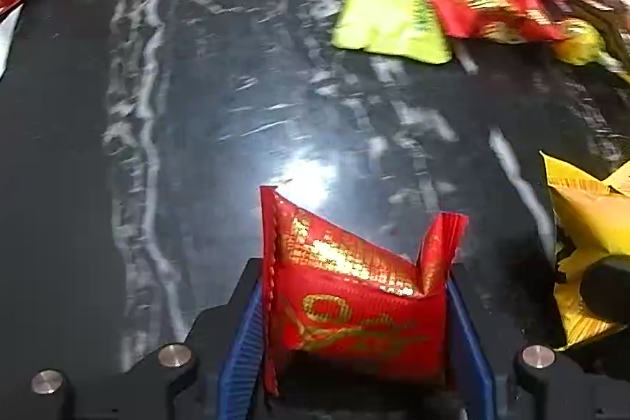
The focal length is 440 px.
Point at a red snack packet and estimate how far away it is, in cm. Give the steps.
Pixel: (347, 270)
Edges: (262, 291), (447, 288)
Span in the image = √((447 − 262)² + (291 − 288)²) = 185 px
Actual span ≈ 4.3 cm
Distance = focal length × actual span ÷ span in the image = 440 × 4.3 ÷ 185 = 10.2 cm
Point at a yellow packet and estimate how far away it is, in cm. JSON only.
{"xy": [613, 205], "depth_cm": 11.8}
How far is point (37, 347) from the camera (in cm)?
10.7
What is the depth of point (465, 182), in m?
0.167
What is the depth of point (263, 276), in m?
0.098
